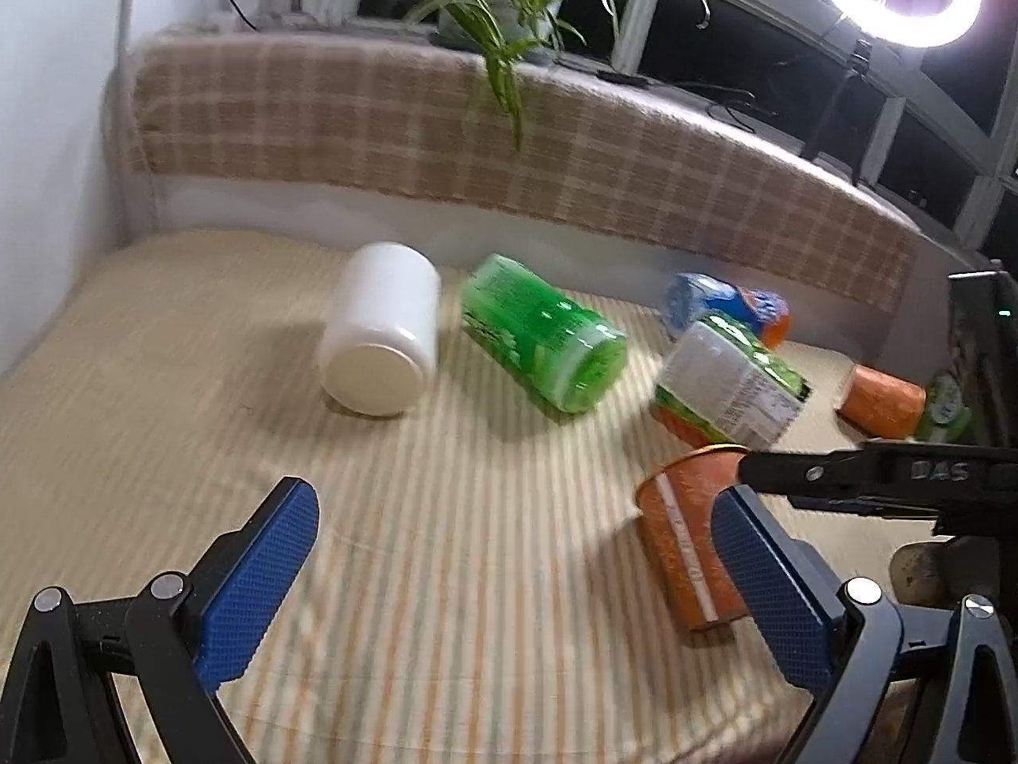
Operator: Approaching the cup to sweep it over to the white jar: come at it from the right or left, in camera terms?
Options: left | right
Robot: right
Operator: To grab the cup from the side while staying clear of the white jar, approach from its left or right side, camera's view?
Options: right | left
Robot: right
